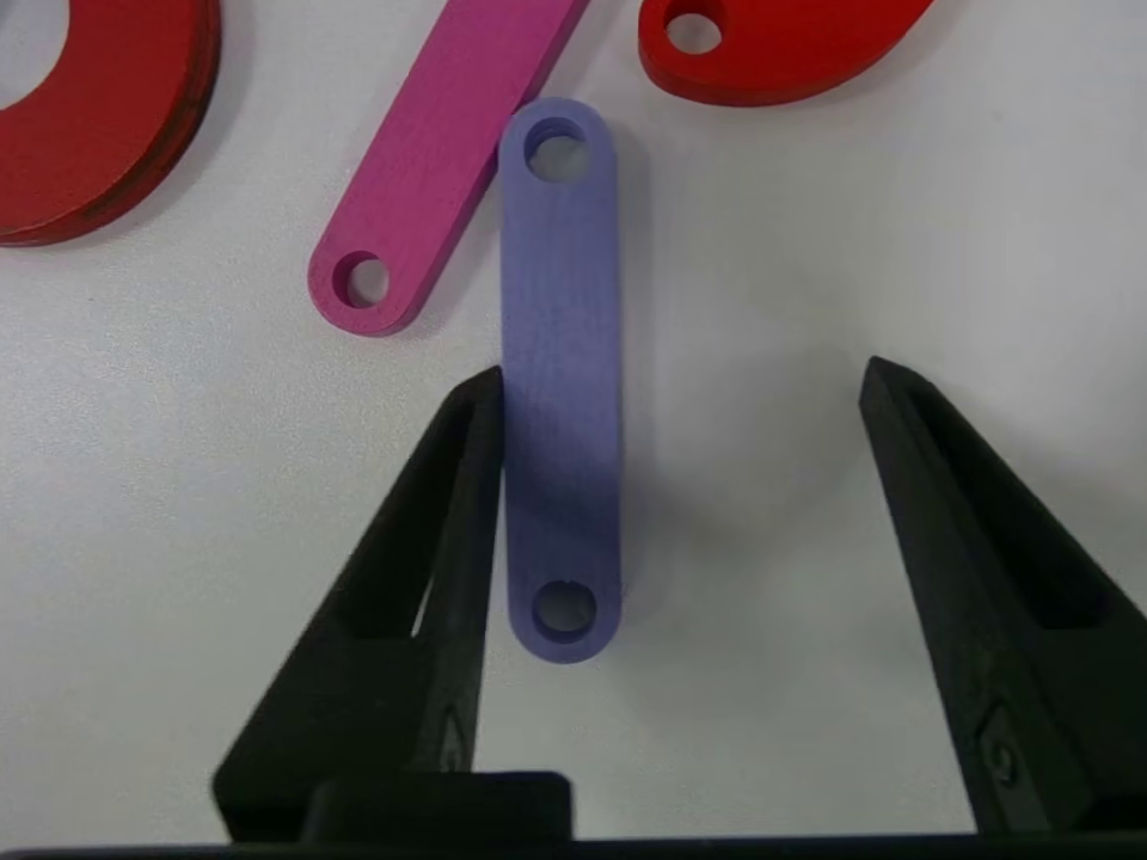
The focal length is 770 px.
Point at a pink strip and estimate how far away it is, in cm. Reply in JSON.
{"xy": [434, 157], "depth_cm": 11.1}
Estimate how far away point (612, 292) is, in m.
0.11
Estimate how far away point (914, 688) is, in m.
0.12
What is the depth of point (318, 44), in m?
0.12
